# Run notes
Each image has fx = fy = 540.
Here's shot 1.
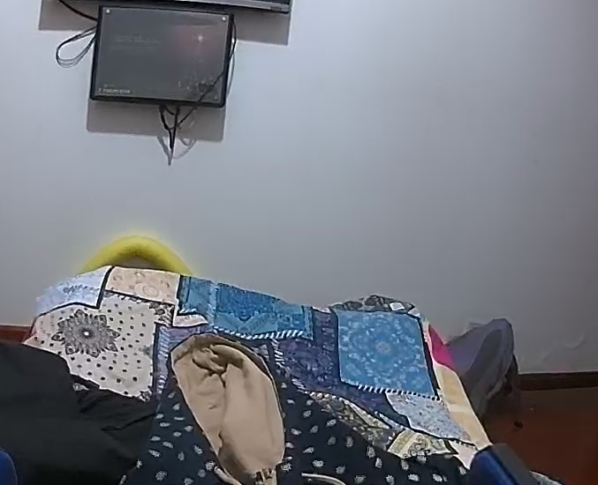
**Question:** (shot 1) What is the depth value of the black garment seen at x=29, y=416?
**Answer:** Estimated at 0.52 m.

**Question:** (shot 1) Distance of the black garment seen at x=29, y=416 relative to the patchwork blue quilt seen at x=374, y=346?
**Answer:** It comes to 0.65 m.

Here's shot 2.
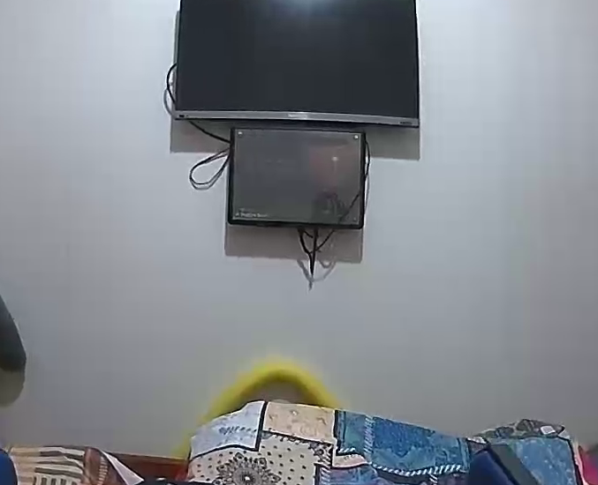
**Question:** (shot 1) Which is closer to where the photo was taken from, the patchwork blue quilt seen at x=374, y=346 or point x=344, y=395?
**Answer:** I'd say point x=344, y=395.

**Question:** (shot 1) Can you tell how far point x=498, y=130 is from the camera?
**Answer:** Roughly 1.87 m.

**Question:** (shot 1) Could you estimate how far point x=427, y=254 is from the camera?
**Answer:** 1.92 m from the camera.

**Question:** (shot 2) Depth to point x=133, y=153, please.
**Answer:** About 1.64 m.

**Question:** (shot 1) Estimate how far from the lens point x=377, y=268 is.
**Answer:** I'd say 1.89 m.

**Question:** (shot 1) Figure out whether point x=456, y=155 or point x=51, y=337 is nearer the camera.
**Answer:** Point x=51, y=337, I think.

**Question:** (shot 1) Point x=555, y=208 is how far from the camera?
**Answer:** 2.01 m from the camera.

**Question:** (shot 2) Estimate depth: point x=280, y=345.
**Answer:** Looks like 1.67 m.

